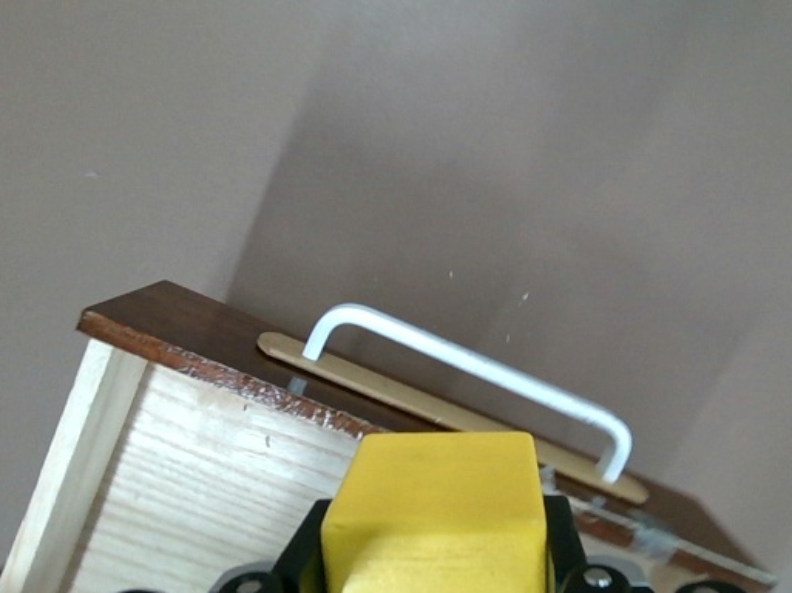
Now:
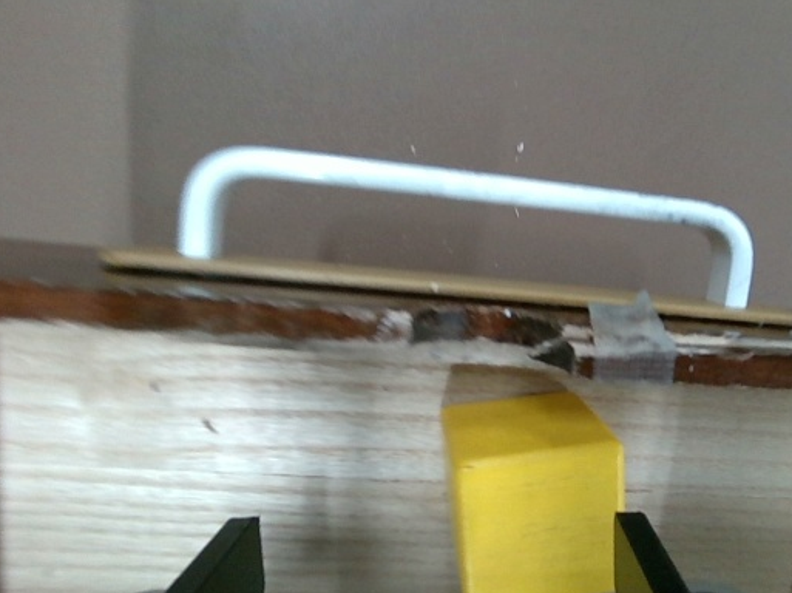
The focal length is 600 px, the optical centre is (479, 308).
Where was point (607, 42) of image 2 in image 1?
[609, 246]
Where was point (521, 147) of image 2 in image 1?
[525, 296]
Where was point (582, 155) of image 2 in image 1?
[566, 314]
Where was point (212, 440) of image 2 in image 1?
[267, 450]
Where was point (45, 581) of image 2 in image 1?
[132, 502]
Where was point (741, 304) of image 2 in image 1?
[613, 479]
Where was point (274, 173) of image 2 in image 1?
[369, 326]
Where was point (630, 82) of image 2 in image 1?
[616, 277]
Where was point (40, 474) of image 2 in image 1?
[156, 437]
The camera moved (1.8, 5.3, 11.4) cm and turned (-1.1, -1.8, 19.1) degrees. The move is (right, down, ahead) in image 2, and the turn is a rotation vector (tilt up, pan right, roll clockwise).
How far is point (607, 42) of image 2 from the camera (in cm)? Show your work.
Same point in image 1: (609, 246)
Lens distortion: small
With the camera's turn undone = (609, 246) rotated by (1.1, 1.8, -19.1) degrees = (599, 191)
Shift in y = 191 - 42 = 149 px
Pixels from centre = 191 - 308 = -117 px
Depth = (focal length × move down - pixels from centre × move ahead) / shift = (600 × 5.3 - (-117) × 11.4) / 149 = (3180 - (-1333.8)) / 149 = 4513.8 / 149 = 30.3 cm
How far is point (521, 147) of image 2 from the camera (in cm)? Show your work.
Same point in image 1: (525, 296)
Lens distortion: small
With the camera's turn undone = (525, 296) rotated by (1.1, 1.8, -19.1) degrees = (535, 267)
Shift in y = 267 - 147 = 120 px
Pixels from centre = 267 - 308 = -41 px
Depth = (focal length × move down - pixels from centre × move ahead) / shift = (600 × 5.3 - (-41) × 11.4) / 120 = (3180 - (-467.4)) / 120 = 3647.4 / 120 = 30.4 cm
